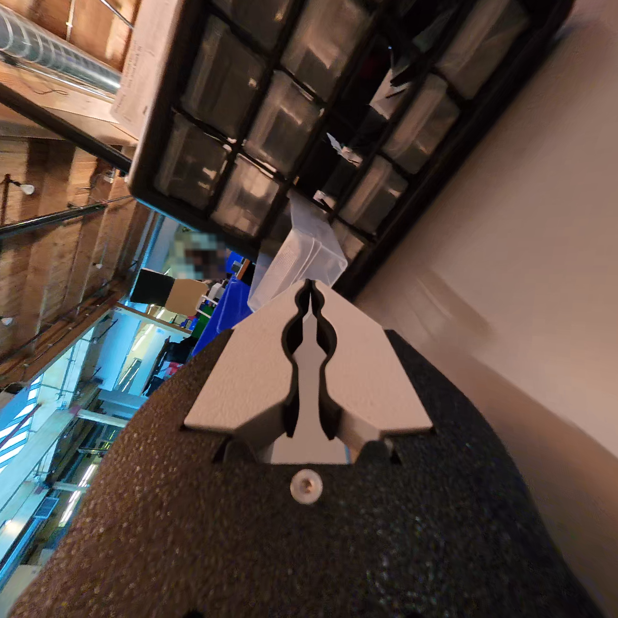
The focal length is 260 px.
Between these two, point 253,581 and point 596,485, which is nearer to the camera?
point 253,581

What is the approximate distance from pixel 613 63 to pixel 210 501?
0.848ft

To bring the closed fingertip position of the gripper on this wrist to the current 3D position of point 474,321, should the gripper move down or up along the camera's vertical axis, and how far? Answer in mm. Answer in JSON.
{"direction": "down", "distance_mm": 21}

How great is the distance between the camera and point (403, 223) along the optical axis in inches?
9.06

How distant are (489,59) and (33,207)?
5459mm

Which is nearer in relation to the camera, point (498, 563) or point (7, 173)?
point (498, 563)

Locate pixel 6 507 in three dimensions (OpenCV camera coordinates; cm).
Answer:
(-563.4, 368.7, 482.5)

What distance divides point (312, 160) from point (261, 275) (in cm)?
10.4

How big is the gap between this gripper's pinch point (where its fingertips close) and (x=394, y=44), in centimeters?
18.2

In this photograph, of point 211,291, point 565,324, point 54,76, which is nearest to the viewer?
point 565,324

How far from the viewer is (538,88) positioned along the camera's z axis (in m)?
0.175

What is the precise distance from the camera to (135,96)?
1.787 feet

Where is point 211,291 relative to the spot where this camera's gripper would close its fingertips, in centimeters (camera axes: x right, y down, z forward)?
(-83.8, -13.4, 208.8)

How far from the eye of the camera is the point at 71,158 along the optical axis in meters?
3.549

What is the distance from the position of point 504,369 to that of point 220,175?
8.92 inches

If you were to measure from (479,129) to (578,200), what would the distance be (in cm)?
11.4

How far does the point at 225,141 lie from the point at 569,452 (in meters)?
0.257

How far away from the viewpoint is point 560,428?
94mm

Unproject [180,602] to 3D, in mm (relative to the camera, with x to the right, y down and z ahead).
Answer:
(-19, 43, 38)

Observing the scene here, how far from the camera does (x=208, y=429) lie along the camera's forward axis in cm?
6.4

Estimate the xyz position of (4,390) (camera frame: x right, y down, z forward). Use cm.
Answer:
(-444.9, 119.6, 378.7)

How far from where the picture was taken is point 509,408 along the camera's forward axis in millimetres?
110

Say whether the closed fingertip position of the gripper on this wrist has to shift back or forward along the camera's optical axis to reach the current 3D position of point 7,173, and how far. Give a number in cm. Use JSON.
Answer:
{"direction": "forward", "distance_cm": 291.6}

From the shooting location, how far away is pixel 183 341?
4463mm

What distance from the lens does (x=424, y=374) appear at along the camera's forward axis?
79 millimetres

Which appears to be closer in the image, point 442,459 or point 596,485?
point 442,459

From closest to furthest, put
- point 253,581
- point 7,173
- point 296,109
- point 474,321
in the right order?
1. point 253,581
2. point 474,321
3. point 296,109
4. point 7,173
